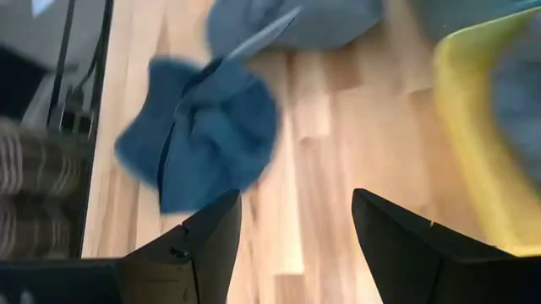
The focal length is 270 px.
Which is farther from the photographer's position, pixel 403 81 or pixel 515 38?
pixel 403 81

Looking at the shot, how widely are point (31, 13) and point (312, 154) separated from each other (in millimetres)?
3203

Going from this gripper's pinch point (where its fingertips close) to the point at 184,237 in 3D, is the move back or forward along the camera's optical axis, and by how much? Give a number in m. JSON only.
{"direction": "back", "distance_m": 0.043}

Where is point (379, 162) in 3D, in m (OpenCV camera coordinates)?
(0.109, 0.011, 0.282)

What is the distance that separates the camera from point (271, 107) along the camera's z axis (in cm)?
33.4

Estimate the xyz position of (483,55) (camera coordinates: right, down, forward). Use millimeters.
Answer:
(193, -90, 250)

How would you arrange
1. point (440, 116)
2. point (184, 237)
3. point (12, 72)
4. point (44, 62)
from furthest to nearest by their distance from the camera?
point (44, 62), point (12, 72), point (440, 116), point (184, 237)

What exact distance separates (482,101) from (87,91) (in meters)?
0.553

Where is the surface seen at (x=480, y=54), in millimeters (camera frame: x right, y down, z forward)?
(189, -90, 249)

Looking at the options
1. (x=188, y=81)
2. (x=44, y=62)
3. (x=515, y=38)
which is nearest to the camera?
(x=515, y=38)

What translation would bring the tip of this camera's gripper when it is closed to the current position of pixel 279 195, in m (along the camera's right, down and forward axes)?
(-0.005, 0.030, 0.199)

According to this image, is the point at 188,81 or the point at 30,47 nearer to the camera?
the point at 188,81

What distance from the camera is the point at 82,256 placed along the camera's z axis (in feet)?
1.239

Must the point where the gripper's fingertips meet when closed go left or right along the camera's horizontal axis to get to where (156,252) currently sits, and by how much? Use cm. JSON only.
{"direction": "left", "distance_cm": 3.6}

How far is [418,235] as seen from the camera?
0.220ft

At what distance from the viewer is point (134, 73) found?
1.455 feet

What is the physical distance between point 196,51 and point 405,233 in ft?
1.346

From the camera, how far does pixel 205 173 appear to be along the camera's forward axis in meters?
0.327

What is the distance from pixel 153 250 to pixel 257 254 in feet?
0.836

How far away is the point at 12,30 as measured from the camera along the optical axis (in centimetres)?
236.1

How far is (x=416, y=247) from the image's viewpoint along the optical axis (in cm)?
6.6

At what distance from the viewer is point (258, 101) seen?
0.332 metres

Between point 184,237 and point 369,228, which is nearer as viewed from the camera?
point 184,237

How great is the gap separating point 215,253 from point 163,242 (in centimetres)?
1.5

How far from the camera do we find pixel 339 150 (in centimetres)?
29.9

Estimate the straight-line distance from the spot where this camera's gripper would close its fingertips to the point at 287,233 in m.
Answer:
0.197

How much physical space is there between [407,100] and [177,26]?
0.364m
